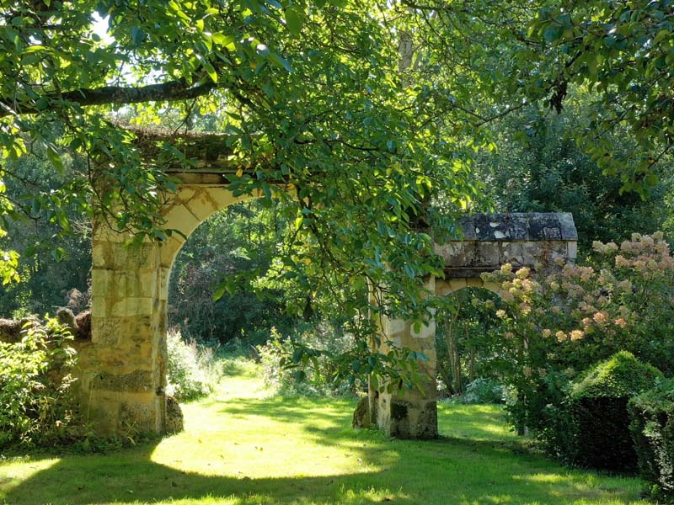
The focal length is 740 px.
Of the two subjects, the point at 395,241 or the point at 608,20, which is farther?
the point at 395,241

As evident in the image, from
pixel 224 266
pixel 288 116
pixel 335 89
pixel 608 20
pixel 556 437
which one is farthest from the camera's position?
pixel 224 266

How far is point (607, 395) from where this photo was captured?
6.80 meters

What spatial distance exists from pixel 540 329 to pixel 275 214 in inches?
170

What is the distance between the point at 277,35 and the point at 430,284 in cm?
444

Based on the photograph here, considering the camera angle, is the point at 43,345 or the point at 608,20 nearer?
the point at 608,20

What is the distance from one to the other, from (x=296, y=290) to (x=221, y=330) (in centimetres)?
1450

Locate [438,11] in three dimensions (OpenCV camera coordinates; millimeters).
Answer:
(1073, -2550, 7766)

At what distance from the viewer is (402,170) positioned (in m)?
5.20

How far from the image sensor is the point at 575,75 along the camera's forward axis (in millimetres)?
4336

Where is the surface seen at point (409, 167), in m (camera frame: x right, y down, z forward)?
(0.56, -0.65, 5.67)

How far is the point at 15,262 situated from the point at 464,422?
732 centimetres

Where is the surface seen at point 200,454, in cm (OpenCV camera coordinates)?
(-157, 233, 845)

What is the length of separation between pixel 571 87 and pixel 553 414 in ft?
45.3

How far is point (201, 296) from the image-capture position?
23531 mm

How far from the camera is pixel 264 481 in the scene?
23.2 ft

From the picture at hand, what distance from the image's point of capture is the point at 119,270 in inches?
356

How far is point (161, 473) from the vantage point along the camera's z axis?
738cm

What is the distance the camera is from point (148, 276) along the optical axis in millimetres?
9078

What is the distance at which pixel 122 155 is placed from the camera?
4.79m

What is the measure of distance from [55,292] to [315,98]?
21985 mm

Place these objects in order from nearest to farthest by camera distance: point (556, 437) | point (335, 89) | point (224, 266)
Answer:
point (335, 89) < point (556, 437) < point (224, 266)
